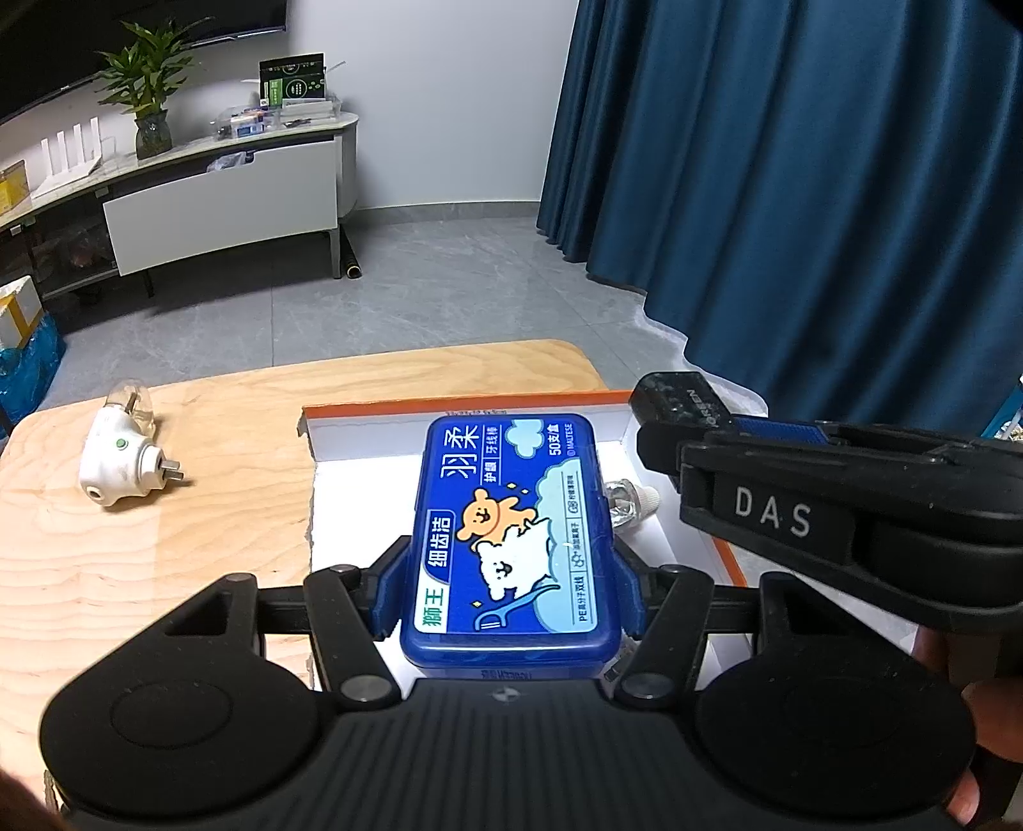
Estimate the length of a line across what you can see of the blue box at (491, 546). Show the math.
Actual size ≈ 5.4 cm
Edge pixels: (411, 547), (612, 546)
Apparent size = √((612 - 411)² + (547 - 546)²) = 201 px
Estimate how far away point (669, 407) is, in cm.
16.2
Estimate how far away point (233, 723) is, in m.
0.046
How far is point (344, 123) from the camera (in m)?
0.924
